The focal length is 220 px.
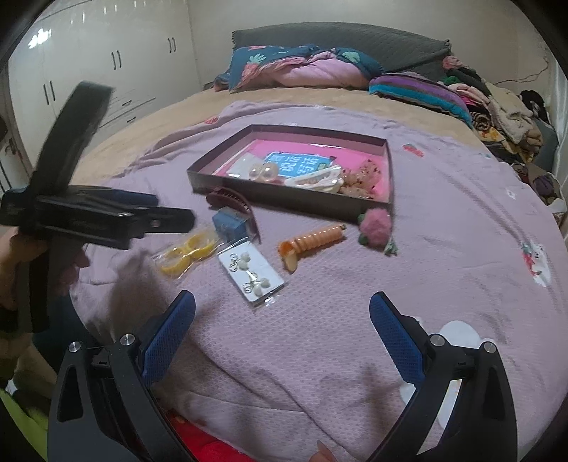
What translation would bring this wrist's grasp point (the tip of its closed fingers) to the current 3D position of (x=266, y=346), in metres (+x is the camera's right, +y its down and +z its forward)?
(-0.014, 0.057, 0.034)

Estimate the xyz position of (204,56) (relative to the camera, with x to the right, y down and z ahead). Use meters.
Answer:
(-1.004, -2.271, 1.971)

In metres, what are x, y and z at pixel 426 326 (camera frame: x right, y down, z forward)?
(0.133, 0.086, 0.155)

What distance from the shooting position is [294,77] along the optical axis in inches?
42.16

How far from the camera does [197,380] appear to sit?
0.14 m

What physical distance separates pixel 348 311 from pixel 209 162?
329mm

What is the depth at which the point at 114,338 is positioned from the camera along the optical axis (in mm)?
165

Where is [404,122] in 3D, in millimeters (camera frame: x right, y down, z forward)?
(417, -380, 591)

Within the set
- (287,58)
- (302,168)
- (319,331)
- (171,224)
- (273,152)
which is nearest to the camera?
(171,224)

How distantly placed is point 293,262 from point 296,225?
5.8 cm

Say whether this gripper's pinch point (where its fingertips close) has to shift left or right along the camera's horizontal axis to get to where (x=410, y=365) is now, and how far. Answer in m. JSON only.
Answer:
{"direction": "right", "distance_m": 0.049}

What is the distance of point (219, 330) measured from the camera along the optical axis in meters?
0.17

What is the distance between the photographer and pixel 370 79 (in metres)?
1.00

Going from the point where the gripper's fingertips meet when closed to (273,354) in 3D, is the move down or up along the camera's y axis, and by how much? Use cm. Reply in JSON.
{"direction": "down", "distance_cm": 6.2}

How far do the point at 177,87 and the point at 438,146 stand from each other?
9.186ft

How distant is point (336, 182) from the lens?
0.851 feet

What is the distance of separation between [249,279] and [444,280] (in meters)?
0.21

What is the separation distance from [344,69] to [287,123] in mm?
908

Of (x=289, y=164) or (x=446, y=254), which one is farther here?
(x=289, y=164)

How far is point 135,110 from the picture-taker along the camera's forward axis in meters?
1.66

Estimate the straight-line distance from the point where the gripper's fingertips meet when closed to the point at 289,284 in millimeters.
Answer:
77

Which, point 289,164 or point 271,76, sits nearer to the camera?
point 289,164

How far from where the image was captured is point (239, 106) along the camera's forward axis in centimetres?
67.3

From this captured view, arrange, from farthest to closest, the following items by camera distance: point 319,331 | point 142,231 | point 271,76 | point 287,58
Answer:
point 271,76, point 287,58, point 319,331, point 142,231

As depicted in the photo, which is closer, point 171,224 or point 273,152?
point 171,224

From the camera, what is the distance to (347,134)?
1.295 feet

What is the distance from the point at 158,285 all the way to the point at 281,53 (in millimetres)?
1437
